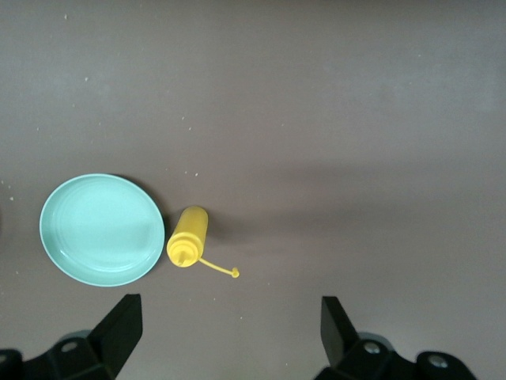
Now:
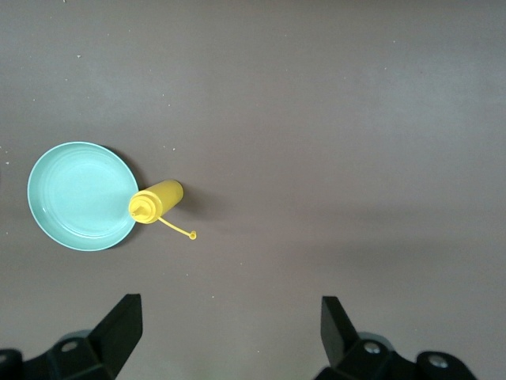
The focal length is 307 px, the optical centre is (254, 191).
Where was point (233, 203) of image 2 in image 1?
[260, 226]
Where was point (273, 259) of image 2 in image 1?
[300, 276]
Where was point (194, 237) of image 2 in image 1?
[236, 275]
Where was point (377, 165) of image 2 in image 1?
[401, 179]
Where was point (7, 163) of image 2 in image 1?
[11, 199]
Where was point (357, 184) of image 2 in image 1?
[382, 198]
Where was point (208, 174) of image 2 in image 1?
[233, 198]
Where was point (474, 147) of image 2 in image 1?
[492, 157]
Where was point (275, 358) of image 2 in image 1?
[304, 368]
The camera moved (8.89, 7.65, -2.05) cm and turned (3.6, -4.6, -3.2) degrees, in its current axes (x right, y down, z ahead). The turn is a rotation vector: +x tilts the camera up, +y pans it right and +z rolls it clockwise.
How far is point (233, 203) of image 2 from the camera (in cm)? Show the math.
In image 1: (260, 226)
Lens distortion: small
Without the rotation = (260, 226) rotated by (-3.6, 4.6, 3.2) degrees = (282, 247)
Parallax in x = 282 - 233 = 49 px
Pixels from centre = 282 - 254 = 28 px
Depth = (focal length * move right - pixels from centre * move ahead) / parallax = (307 * 8.89 - 28 * (-2.05)) / 49 = (2729.23 - (-57.4)) / 49 = 2786.63 / 49 = 56.9 cm
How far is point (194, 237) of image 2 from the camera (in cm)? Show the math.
In image 1: (236, 275)
Lens distortion: small
Without the rotation = (236, 275) rotated by (-3.6, 4.6, 3.2) degrees = (255, 295)
Parallax in x = 255 - 194 = 61 px
Pixels from centre = 255 - 254 = 1 px
Depth = (focal length * move right - pixels from centre * move ahead) / parallax = (307 * 8.89 - 1 * (-2.05)) / 61 = (2729.23 - (-2.05)) / 61 = 2731.28 / 61 = 44.8 cm
